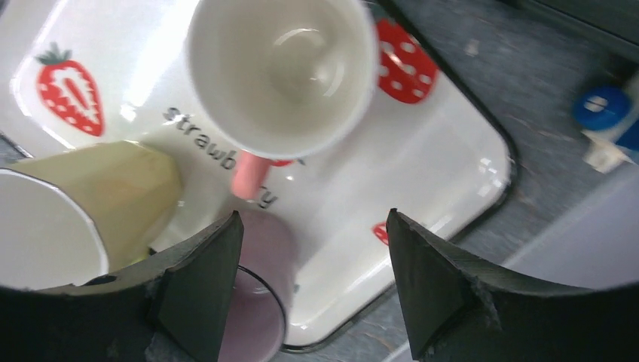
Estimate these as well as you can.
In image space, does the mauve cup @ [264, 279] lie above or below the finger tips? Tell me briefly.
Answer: In the picture, the mauve cup @ [264, 279] is below the finger tips.
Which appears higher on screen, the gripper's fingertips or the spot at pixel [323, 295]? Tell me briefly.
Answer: In the photo, the gripper's fingertips appear higher than the spot at pixel [323, 295].
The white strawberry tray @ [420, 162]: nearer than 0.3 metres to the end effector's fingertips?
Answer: yes
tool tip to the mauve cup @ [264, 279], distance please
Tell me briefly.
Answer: Straight-line range from the fingertips to the mauve cup @ [264, 279]: 0.063 metres.
